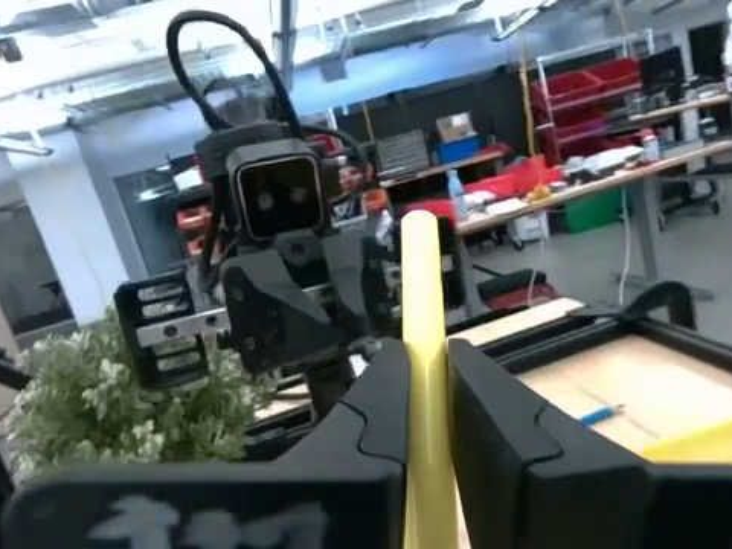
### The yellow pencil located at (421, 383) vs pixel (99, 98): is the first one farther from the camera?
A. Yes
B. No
B

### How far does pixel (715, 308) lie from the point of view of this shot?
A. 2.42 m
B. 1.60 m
A

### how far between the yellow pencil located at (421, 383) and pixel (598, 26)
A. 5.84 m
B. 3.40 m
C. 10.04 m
A

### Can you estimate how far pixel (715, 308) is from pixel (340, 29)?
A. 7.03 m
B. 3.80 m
B

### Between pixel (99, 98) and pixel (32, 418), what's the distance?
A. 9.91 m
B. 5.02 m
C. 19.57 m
B

